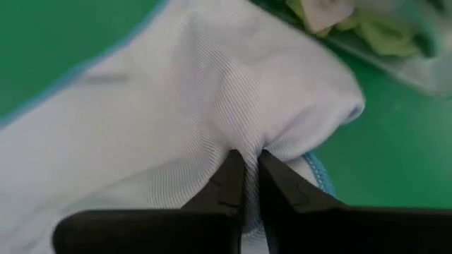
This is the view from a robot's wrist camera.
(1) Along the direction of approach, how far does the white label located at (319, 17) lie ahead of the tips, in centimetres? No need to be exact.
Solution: 8 centimetres
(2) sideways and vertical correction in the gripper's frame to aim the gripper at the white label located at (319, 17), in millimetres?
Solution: right by 56 millimetres; up by 72 millimetres
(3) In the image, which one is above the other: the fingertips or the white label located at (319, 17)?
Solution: the white label located at (319, 17)
